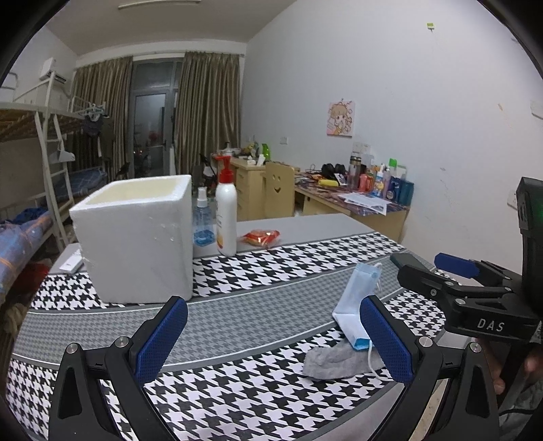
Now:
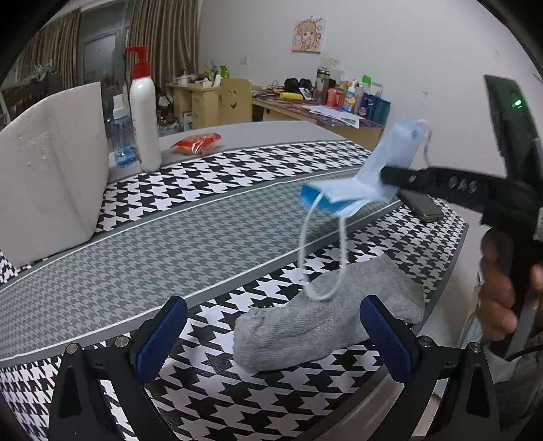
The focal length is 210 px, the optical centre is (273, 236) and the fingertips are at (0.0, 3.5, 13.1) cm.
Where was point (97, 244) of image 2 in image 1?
[197, 304]
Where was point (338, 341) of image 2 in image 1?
[359, 368]
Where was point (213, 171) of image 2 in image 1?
[277, 263]
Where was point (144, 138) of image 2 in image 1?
[227, 231]
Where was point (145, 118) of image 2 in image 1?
[230, 217]
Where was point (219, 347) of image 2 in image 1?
[291, 370]
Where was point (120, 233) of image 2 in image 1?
[216, 300]
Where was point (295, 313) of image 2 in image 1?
[336, 349]
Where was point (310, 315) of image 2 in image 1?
[344, 351]
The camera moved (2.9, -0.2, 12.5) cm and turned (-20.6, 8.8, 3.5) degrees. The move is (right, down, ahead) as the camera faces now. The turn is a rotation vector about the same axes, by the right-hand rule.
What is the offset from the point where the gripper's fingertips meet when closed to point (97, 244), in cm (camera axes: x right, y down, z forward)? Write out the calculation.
In image 1: (197, 304)
Lens distortion: too large to triangulate
Depth ≈ 16.2 cm
Right of the camera ≈ -18.4 cm
Down from the camera ≈ 0.9 cm
From the fingertips = (right, down, depth) − fingertips = (-18.4, 0.9, 16.2) − (0.0, 3.5, 13.1) = (-18.4, -2.6, 3.1) cm
If I closed now, would that point be between the fingertips? no
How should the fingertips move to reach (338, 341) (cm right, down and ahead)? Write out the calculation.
In image 1: (359, 368)
Lens distortion: too large to triangulate
Depth ≈ 12.4 cm
Right of the camera ≈ 4.4 cm
Down from the camera ≈ 7.1 cm
From the fingertips = (right, down, depth) − fingertips = (4.4, 7.1, 12.4) − (0.0, 3.5, 13.1) = (4.4, 3.6, -0.7) cm
If I closed now, would that point be between the fingertips? no
